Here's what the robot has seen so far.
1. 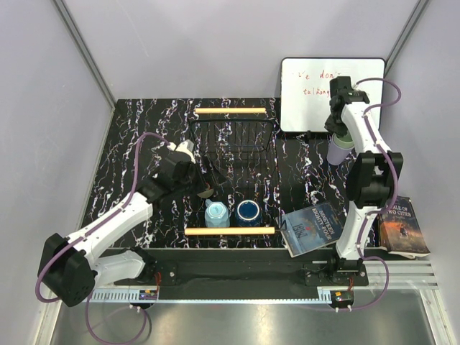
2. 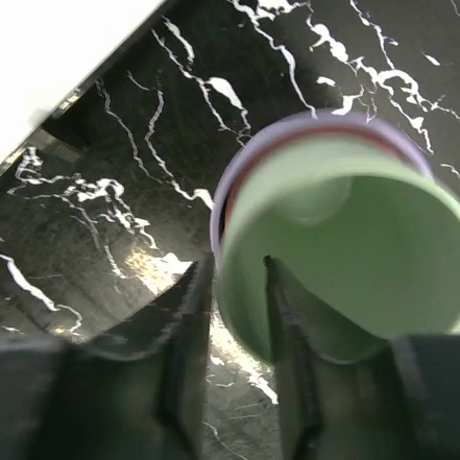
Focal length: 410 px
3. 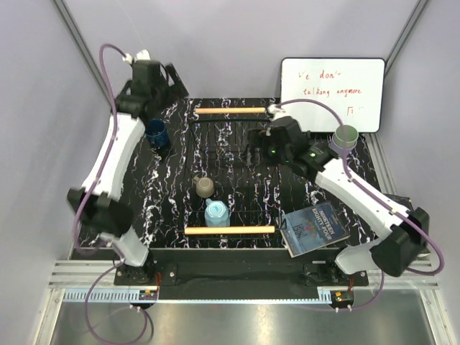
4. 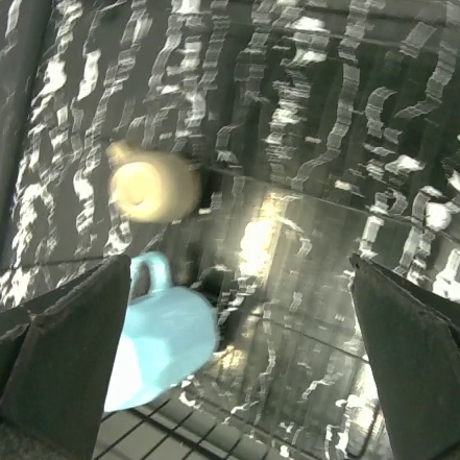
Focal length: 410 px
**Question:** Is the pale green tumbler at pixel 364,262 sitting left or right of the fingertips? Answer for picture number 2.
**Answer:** Right.

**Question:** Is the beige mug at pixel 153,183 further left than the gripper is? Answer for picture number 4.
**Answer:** Yes.

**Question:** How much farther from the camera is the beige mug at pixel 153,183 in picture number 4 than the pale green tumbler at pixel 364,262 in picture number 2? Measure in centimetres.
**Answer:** 14.0cm.

